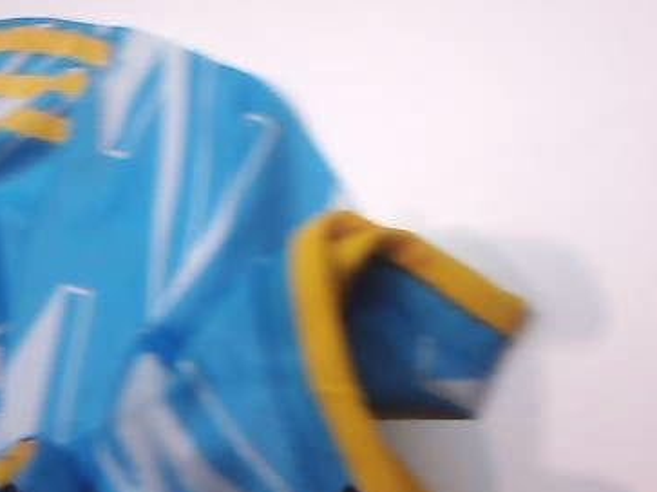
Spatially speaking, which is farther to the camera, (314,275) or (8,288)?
(8,288)

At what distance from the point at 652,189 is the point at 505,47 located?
0.190 feet

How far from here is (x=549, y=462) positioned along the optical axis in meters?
0.205

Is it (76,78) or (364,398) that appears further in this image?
(76,78)

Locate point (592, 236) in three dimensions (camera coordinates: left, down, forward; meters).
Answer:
(-0.066, -0.003, 0.214)

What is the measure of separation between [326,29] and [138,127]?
0.077 meters

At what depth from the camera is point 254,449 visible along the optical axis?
8.62 inches

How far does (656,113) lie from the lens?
21.5 centimetres

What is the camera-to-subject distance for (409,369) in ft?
0.720

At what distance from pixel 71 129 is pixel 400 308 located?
0.154m

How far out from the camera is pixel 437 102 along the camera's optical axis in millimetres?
242

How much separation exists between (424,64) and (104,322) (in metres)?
0.133

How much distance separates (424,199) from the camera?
0.236 metres

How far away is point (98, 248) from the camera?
0.280 m

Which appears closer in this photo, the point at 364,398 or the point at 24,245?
the point at 364,398

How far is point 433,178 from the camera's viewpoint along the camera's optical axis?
237mm

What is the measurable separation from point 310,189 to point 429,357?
0.065 metres

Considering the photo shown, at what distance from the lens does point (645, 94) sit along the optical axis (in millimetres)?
218

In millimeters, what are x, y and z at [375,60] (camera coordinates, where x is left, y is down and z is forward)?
(-15, -58, 255)

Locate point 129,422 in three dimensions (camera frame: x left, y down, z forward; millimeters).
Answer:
(59, 52, 244)

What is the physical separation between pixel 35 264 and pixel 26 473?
0.083 m
